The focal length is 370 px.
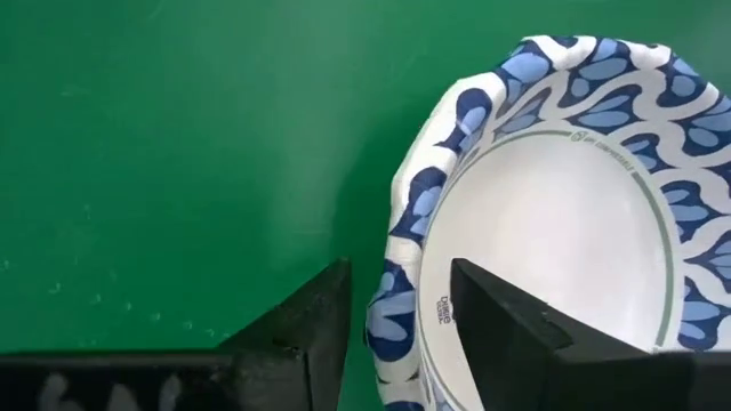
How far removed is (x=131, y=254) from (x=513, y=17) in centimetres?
17.7

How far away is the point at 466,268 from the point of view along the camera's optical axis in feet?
0.32

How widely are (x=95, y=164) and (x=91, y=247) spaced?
2.6 cm

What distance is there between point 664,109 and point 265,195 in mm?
154

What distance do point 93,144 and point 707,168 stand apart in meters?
0.23

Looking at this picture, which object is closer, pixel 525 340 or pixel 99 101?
pixel 525 340

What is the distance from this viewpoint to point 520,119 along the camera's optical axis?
5.28 inches

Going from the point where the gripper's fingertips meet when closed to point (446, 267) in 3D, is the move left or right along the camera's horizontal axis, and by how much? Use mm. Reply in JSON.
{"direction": "right", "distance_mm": 21}

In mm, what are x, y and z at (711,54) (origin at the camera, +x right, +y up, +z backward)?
(193, 88, -207)

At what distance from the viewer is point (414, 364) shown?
96 millimetres

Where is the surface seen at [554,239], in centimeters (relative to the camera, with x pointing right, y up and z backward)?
(8.6, -1.4, -17.1)

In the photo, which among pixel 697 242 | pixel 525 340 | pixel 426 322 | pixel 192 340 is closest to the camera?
pixel 525 340

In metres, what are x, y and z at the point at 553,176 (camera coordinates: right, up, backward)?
(0.083, 0.015, -0.165)

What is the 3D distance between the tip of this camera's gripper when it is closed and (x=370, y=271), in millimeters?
37

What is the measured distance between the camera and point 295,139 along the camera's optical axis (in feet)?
0.44

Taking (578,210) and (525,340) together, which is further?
(578,210)

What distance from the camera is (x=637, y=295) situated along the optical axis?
0.18 m

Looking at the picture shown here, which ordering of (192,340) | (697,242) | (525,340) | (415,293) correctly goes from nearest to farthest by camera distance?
1. (525,340)
2. (415,293)
3. (192,340)
4. (697,242)

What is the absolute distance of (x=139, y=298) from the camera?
0.391ft

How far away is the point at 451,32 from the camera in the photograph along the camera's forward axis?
152 millimetres

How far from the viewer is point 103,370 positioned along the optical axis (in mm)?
35

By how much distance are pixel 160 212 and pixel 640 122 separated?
0.18 meters

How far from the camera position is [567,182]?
0.17m

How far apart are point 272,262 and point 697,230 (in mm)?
189

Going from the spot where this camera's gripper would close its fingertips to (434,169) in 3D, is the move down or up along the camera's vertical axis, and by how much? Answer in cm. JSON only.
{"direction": "up", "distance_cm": 3.0}

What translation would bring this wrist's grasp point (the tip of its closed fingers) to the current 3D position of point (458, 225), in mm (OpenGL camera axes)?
(26, 13, -40)

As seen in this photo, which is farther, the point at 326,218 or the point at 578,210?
the point at 578,210
